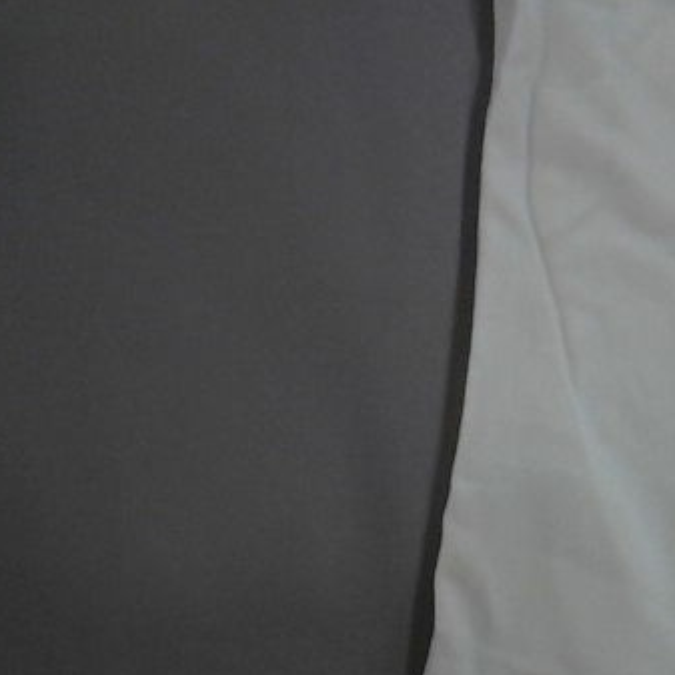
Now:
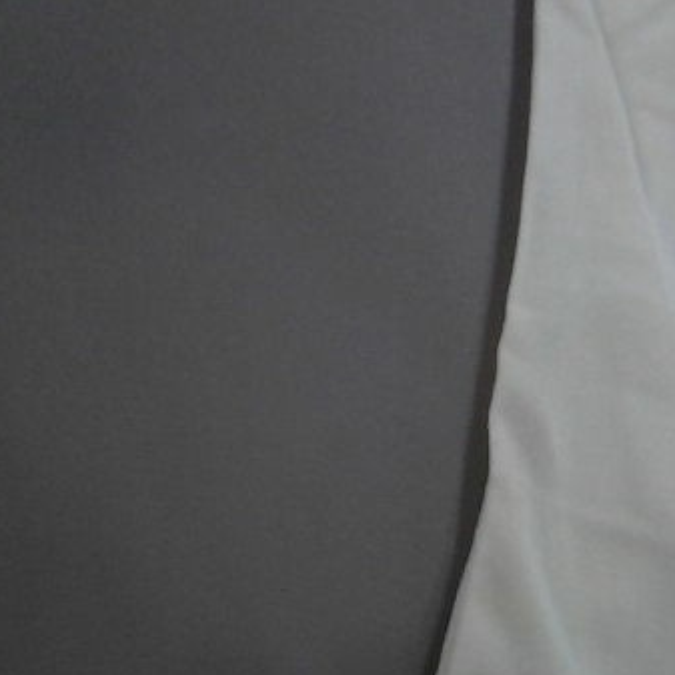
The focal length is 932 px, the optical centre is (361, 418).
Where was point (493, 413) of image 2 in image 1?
[438, 575]
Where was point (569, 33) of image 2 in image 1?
[508, 238]
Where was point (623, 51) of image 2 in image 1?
[555, 255]
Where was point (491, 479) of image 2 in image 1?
[436, 635]
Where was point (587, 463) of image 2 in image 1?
[520, 621]
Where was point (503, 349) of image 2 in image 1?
[448, 518]
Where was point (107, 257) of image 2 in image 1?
[98, 433]
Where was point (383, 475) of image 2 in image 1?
[340, 631]
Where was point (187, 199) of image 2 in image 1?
[171, 381]
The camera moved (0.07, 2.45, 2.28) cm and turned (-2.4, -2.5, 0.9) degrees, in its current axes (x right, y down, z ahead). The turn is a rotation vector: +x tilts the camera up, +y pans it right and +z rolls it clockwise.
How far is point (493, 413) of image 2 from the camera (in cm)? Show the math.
Same point in image 1: (438, 575)
Lens distortion: small
Without the rotation = (438, 575) rotated by (2.4, 2.5, -0.9) degrees = (481, 534)
Parallax in y = 534 - 413 = 121 px
Pixels from centre = 534 - 418 = 116 px
Depth = (focal length · move down - pixels from centre · move ahead) / parallax = (932 · 2.45 - 116 · 2.28) / 121 = (2283.4 - 264.48) / 121 = 2018.92 / 121 = 16.7 cm
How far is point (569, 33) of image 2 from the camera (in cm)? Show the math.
Same point in image 1: (508, 238)
Lens distortion: small
Without the rotation = (508, 238) rotated by (2.4, 2.5, -0.9) degrees = (548, 193)
Parallax in y = 193 - 33 = 160 px
Pixels from centre = 193 - 418 = -225 px
Depth = (focal length · move down - pixels from centre · move ahead) / parallax = (932 · 2.45 - (-225) · 2.28) / 160 = (2283.4 - (-513)) / 160 = 2796.4 / 160 = 17.5 cm
